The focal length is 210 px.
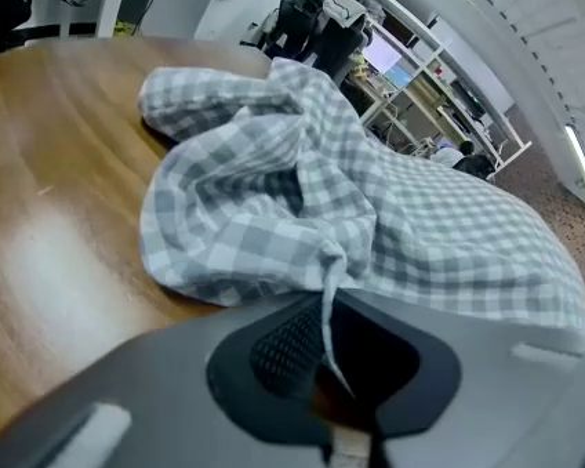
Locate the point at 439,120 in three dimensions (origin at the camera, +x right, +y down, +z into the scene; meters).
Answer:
(1.996, -1.480, 2.100)

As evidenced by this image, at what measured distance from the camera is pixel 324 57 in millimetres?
1235

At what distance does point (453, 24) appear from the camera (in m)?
1.510

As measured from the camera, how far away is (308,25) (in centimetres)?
139.3

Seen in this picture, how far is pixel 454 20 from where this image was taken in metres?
1.439

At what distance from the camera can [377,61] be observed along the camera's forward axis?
1.780 m

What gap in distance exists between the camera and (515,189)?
301.4 cm

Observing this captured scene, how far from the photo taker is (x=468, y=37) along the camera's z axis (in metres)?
1.521

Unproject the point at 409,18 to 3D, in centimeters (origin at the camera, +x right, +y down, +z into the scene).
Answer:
(149.7, -281.8, 153.9)

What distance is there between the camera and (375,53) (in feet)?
5.710

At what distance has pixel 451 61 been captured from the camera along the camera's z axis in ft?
5.542
